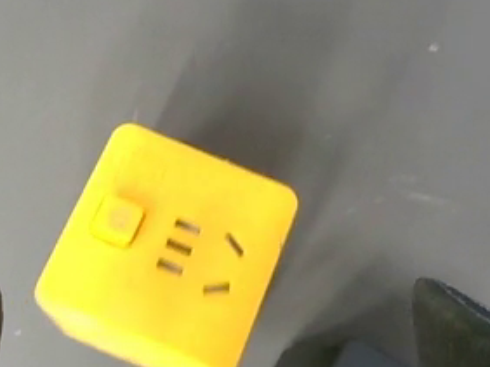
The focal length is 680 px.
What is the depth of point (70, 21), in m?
0.24
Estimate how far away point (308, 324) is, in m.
0.26
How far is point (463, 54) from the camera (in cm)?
22.2
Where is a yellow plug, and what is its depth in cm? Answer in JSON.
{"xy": [158, 270], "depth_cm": 18.8}
